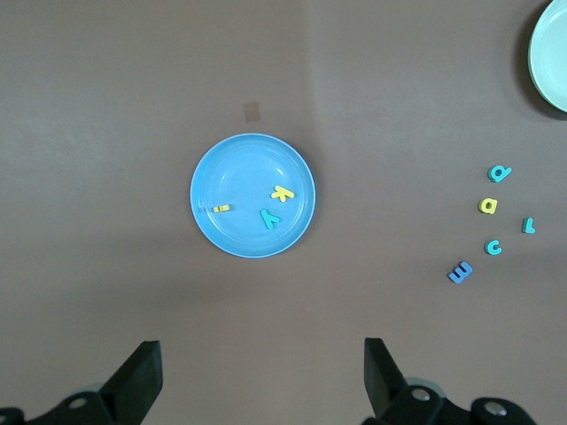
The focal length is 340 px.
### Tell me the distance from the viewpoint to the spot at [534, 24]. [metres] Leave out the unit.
0.532

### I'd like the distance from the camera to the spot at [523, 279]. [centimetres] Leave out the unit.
58.8

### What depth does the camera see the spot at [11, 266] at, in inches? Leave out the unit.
22.7

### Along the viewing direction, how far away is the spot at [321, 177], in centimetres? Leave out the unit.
56.3

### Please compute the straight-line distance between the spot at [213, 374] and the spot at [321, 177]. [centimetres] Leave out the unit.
39.5

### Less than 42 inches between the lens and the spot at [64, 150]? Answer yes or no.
Yes.

